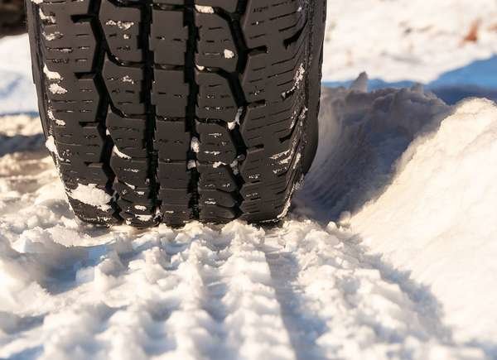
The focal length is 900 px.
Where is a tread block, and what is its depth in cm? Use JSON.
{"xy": [215, 43], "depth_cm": 72.2}
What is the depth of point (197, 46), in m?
0.73
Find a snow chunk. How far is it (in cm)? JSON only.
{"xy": [91, 196], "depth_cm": 82.5}
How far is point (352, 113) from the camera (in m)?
1.09
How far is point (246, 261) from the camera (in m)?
0.74
